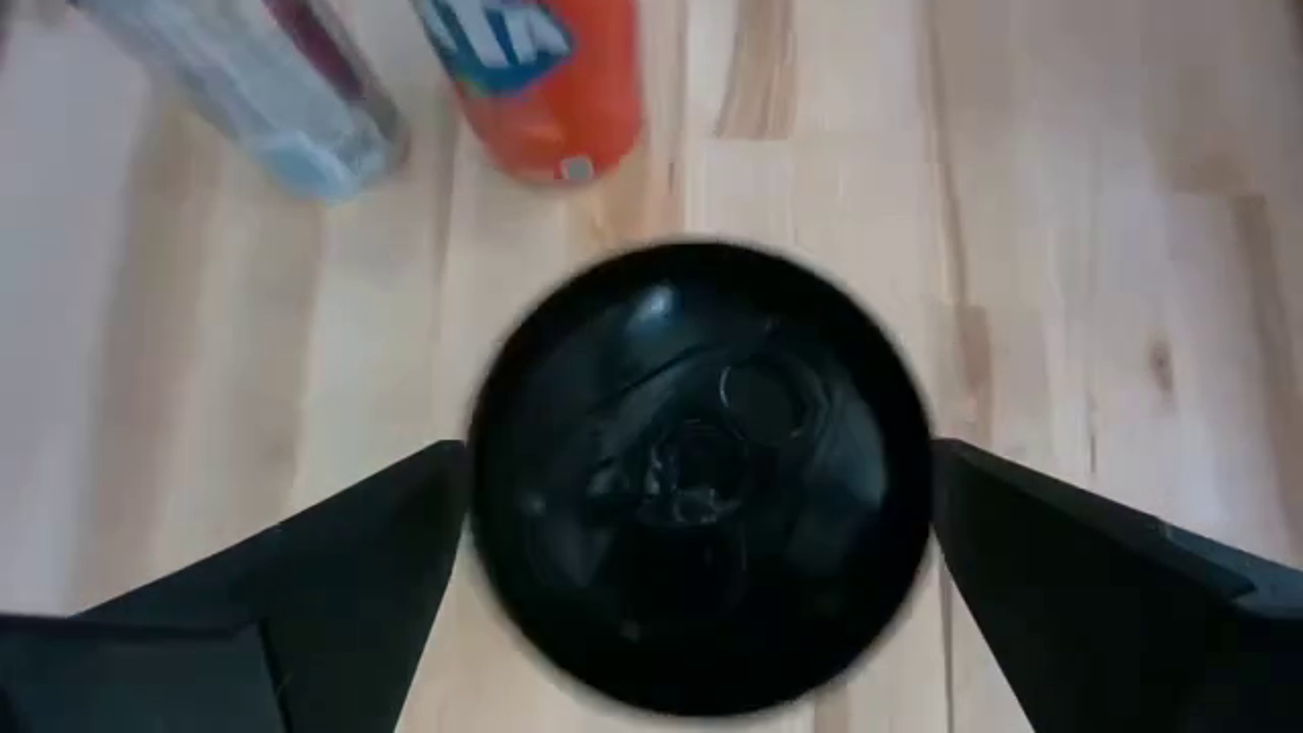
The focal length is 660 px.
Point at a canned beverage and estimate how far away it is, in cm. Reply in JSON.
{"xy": [536, 53], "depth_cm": 16.8}
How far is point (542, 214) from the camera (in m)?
0.246
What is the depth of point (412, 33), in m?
0.262
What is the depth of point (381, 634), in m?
0.078
